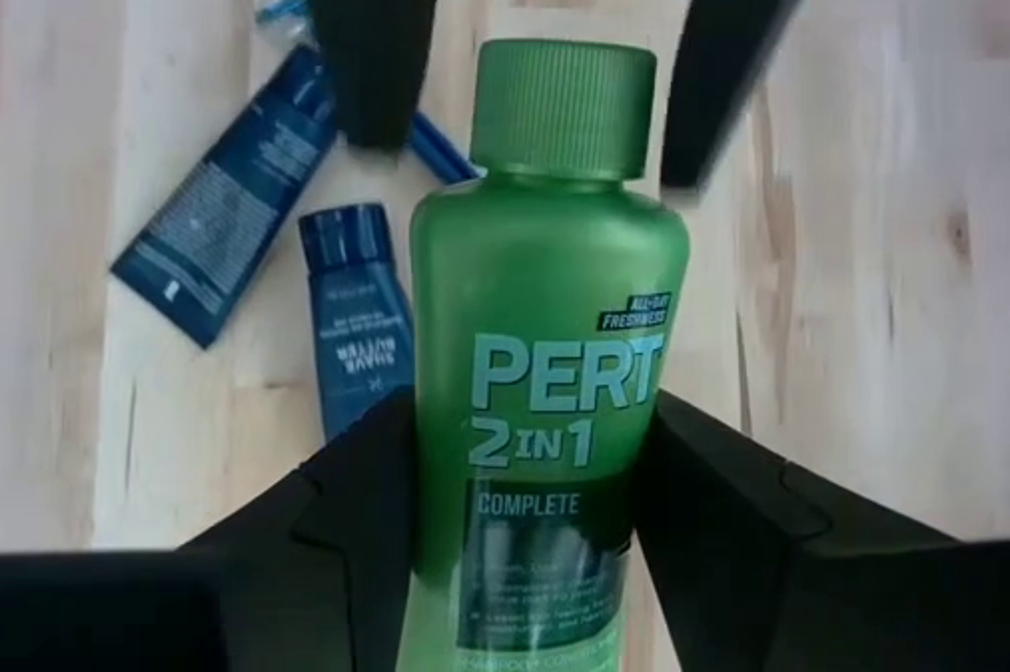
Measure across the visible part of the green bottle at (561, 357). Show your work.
True size ≈ 3.3 cm
Edge pixels: (416, 353), (664, 360)
Apparent size = sqrt((664 - 416)^2 + (360 - 353)^2) = 248 px
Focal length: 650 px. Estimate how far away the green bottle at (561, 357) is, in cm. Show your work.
Depth = focal length * true size / apparent size = 650 * 3.3 / 248 = 8.6 cm
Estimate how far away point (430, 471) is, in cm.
9.0
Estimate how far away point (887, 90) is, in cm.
24.1
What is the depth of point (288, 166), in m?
0.210
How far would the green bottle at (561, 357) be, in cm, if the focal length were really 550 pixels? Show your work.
Depth = focal length * true size / apparent size = 550 * 3.3 / 248 = 7.3 cm
